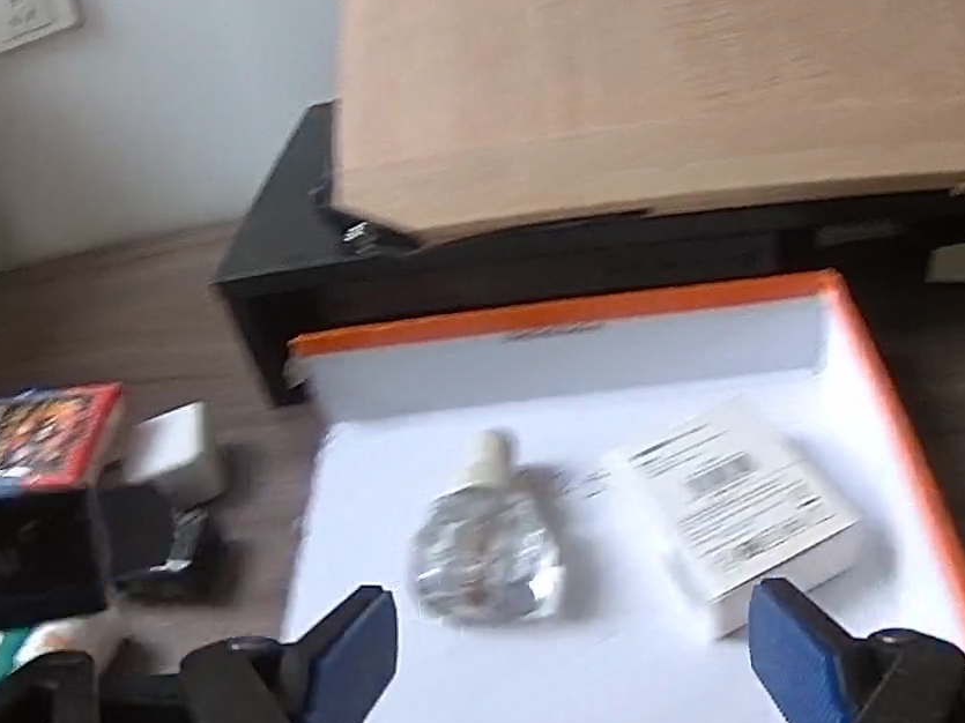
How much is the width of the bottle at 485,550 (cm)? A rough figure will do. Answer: 5
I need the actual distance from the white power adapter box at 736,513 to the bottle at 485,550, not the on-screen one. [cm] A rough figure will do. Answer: 9
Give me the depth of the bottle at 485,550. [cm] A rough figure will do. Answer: 29
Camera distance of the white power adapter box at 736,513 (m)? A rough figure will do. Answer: 0.28
